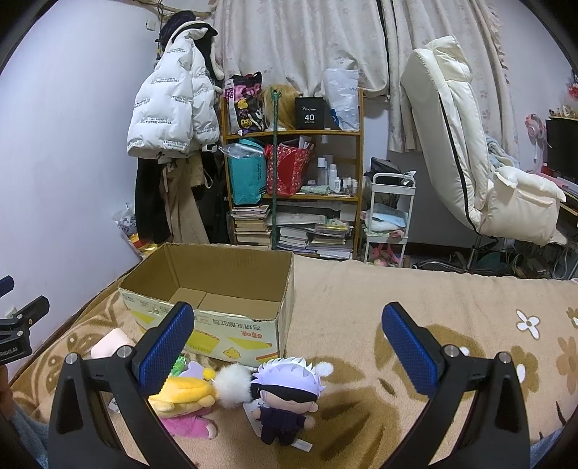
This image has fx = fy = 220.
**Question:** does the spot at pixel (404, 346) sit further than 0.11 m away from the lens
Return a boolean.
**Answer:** False

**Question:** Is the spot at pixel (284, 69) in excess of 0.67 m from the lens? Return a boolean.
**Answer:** True

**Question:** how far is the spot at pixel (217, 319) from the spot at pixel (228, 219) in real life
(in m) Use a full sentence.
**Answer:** Going straight from the spot at pixel (228, 219) to the spot at pixel (217, 319) covers 1.053 m.

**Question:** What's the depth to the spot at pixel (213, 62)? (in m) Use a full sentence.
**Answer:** The camera is separated from the spot at pixel (213, 62) by 0.922 m.

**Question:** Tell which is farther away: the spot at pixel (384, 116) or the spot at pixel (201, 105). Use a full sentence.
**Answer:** Comparing the spot at pixel (384, 116) with the spot at pixel (201, 105), the object at greater depth is the spot at pixel (384, 116).

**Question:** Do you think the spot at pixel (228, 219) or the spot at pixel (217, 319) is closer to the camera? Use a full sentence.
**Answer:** Checking the spot at pixel (228, 219) against the spot at pixel (217, 319), the one with less depth is the spot at pixel (217, 319).

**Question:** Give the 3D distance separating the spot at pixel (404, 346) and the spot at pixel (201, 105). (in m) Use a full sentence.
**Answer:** The distance separating the spot at pixel (404, 346) and the spot at pixel (201, 105) is roughly 1.100 m.

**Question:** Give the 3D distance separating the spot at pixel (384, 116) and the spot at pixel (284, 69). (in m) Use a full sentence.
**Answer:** The estimated distance from the spot at pixel (284, 69) to the spot at pixel (384, 116) is 0.638 m.

